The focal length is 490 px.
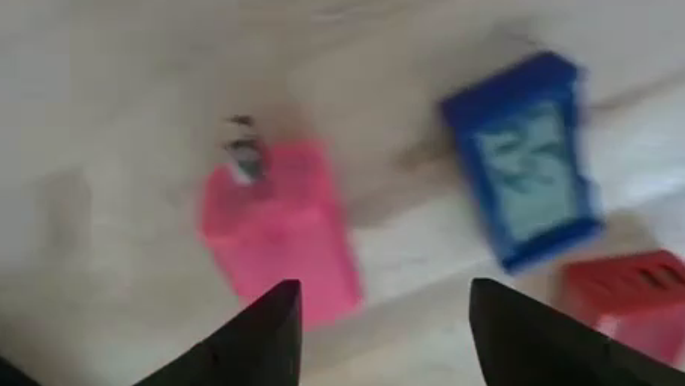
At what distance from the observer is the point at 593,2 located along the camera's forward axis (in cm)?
13.4

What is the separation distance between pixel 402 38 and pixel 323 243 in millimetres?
58

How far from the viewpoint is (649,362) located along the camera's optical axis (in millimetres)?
67

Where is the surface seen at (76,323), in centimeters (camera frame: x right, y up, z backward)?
(-9.3, -4.6, -16.7)

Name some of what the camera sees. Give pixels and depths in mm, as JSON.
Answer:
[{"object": "block", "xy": [282, 228], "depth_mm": 123}]

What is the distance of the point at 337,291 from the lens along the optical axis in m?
0.14

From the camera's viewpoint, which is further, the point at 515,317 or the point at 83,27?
the point at 83,27

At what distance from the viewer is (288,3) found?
0.395 ft

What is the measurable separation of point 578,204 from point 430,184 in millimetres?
47

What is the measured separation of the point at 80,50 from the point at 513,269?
0.474 ft

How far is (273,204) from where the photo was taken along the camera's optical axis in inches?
4.89

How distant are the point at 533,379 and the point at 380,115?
0.09 meters

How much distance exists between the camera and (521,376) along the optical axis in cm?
8.1

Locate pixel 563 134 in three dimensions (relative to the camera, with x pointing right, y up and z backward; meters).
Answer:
(0.063, 0.017, -0.141)

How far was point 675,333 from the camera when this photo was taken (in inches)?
7.23

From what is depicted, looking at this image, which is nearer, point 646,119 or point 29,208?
point 29,208

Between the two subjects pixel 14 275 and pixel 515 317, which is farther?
pixel 14 275

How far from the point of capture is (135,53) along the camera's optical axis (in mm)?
121
